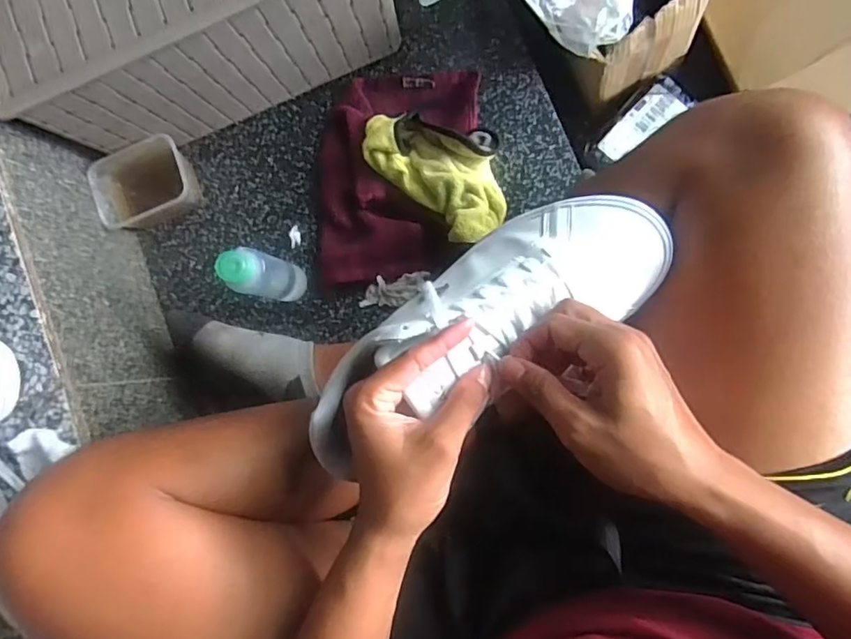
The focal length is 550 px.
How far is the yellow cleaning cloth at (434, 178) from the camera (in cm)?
58.4
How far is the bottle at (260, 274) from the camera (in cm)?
56.1
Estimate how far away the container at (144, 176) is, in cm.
62.7
